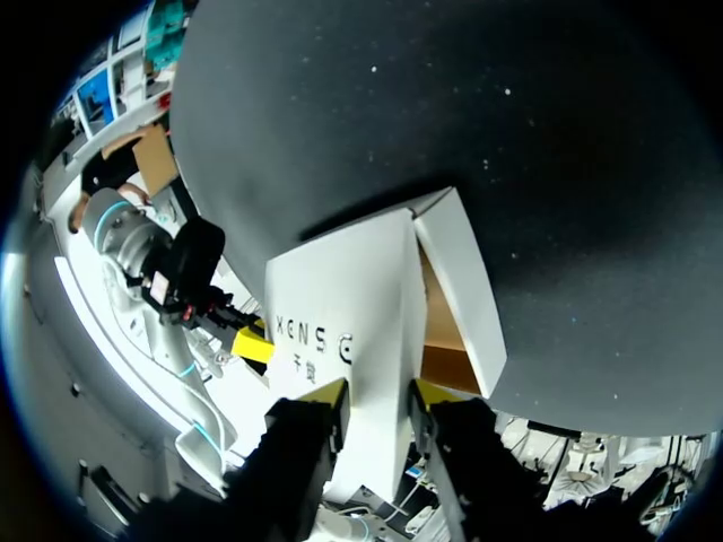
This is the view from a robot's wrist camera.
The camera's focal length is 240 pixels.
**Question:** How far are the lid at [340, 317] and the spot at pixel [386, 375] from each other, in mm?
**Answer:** Straight line: 44 mm.

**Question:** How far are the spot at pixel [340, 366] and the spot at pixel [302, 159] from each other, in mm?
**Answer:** Straight line: 158 mm.

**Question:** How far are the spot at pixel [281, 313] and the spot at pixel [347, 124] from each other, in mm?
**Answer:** Straight line: 173 mm.

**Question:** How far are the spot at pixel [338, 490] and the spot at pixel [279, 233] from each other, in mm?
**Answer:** Straight line: 5375 mm.

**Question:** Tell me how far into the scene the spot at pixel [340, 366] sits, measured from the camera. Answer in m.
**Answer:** About 0.131 m.

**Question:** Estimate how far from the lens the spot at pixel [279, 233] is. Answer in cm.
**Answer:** 27.0 cm.

